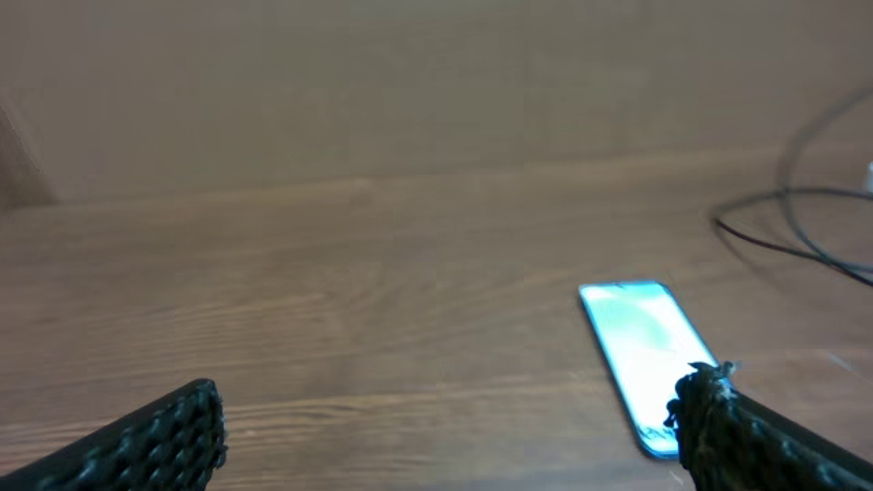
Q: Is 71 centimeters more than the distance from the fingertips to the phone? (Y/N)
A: Y
